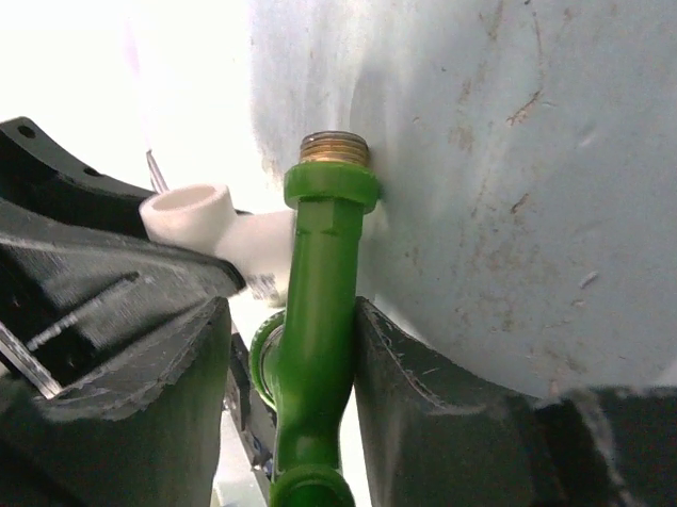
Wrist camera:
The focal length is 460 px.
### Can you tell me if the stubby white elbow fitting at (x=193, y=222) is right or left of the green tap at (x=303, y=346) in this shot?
left

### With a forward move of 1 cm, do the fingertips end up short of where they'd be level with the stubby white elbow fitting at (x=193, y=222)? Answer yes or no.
yes

